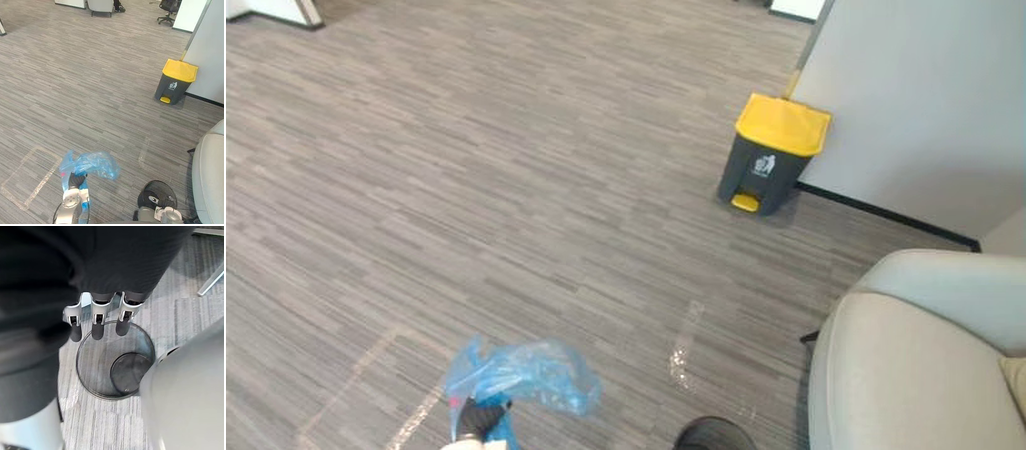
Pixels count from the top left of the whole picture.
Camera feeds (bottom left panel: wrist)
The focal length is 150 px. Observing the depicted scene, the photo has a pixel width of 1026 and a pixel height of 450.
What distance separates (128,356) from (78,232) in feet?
1.960

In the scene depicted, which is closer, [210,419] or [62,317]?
[62,317]

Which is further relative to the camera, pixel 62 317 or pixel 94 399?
pixel 94 399

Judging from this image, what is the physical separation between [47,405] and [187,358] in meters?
0.112

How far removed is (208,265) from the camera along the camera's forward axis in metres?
0.635

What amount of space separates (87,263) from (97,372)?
542mm

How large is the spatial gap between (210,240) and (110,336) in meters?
0.524

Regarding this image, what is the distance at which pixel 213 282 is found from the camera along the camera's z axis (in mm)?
608

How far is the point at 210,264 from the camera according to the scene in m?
0.633

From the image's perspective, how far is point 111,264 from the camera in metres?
0.069

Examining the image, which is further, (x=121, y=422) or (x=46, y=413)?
(x=121, y=422)

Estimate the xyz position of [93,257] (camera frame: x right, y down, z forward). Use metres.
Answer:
(-0.007, -0.031, 0.062)

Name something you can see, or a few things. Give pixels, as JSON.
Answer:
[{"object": "wire mesh bin", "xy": [84, 370]}]

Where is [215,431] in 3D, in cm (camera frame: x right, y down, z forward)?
(6.1, 5.6, 9.9)

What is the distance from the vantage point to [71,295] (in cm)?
5.9

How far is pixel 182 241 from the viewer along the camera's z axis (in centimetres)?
7.0

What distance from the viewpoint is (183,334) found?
595mm

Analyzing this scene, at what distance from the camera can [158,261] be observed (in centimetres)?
7.5
